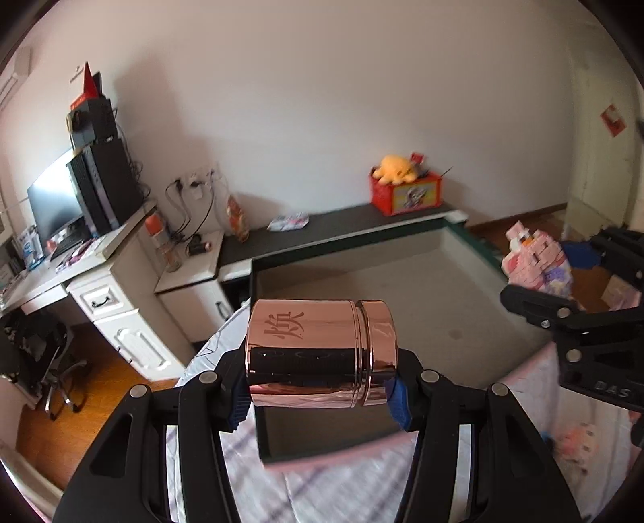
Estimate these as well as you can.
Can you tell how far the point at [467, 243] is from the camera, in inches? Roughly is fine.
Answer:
approximately 11 in
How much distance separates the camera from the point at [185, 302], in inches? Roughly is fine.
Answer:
approximately 38 in
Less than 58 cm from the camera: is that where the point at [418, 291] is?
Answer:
yes
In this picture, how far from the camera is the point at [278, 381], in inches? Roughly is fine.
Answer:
approximately 3 in
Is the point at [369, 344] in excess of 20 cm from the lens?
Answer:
no
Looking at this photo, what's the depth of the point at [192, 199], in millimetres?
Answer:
approximately 1085 mm
